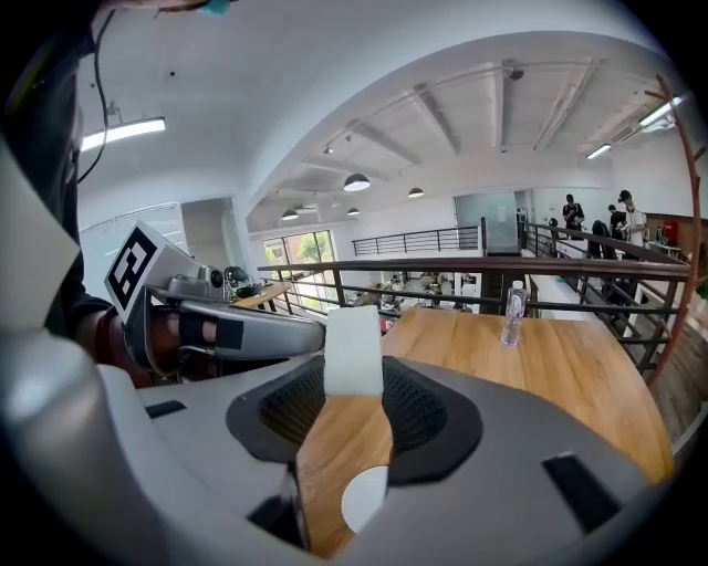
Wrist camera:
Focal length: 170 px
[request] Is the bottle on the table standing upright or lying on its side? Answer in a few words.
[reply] Standing upright
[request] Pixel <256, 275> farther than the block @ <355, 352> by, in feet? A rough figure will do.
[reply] 8 feet
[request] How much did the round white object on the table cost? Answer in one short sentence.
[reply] The photo can't show what it cost.
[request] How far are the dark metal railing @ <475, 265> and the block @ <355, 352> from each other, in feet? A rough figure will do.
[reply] 3 feet
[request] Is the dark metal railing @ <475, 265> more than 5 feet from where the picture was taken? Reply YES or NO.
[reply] NO
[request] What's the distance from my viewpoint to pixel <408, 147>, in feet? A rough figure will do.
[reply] 13 feet
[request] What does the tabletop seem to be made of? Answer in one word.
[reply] Wood
